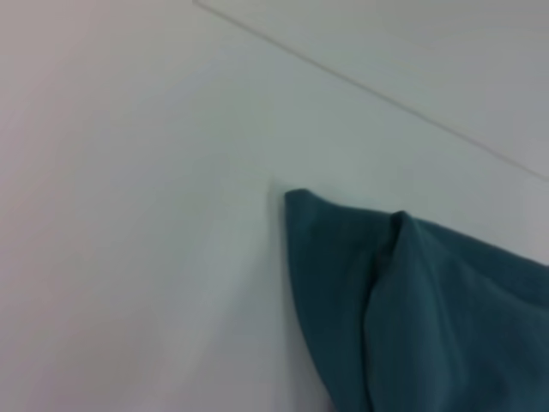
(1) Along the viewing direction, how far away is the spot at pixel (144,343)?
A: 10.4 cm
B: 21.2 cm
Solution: B: 21.2 cm
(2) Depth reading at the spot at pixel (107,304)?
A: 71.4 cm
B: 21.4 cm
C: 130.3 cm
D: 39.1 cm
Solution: B: 21.4 cm
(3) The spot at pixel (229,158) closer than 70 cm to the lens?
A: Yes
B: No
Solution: A: Yes
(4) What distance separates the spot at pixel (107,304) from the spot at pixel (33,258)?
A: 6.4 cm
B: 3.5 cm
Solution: B: 3.5 cm
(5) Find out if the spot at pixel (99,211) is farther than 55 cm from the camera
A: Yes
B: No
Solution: B: No
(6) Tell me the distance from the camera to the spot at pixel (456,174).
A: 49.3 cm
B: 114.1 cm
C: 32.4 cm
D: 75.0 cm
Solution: C: 32.4 cm
